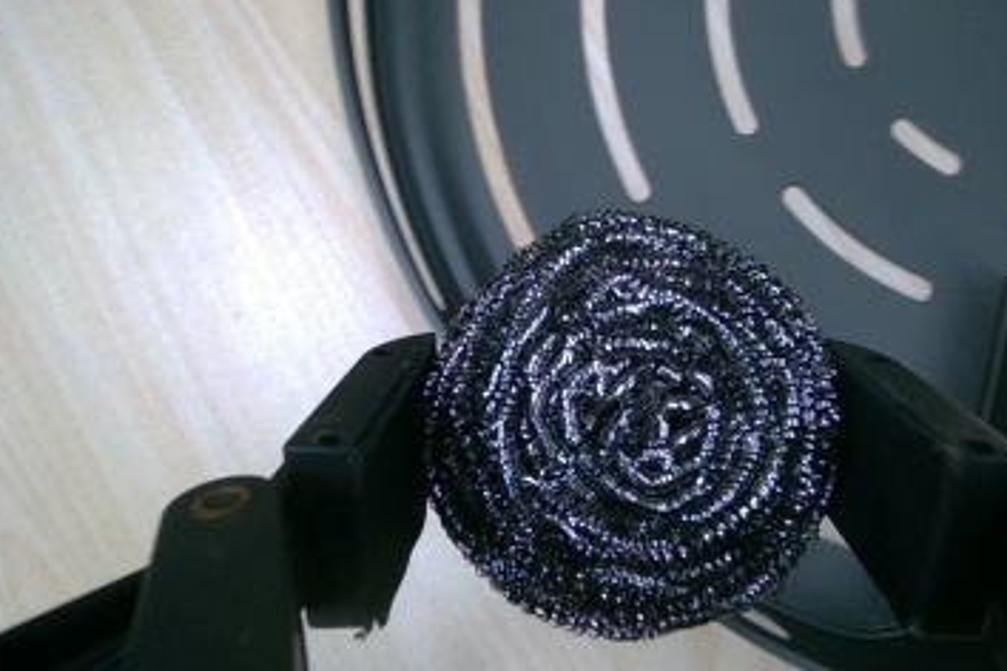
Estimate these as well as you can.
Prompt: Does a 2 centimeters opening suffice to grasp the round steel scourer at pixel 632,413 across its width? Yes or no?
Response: no

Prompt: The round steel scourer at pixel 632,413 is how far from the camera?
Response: 6.7 centimeters

